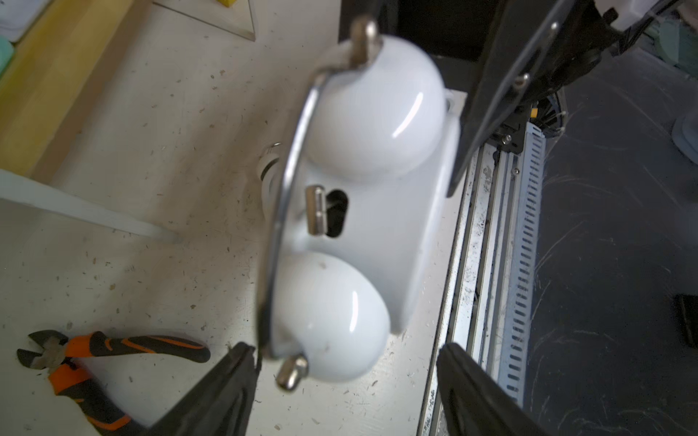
How far forward must the end effector still travel before its fingertips draw even with the orange-and-black handle near (91, 346)? A rough figure will do.
0.09 meters
Give the horizontal offset in the image from the fingertips to the orange-and-black handle near (91, 346). A rough figure will do.
0.24 meters left
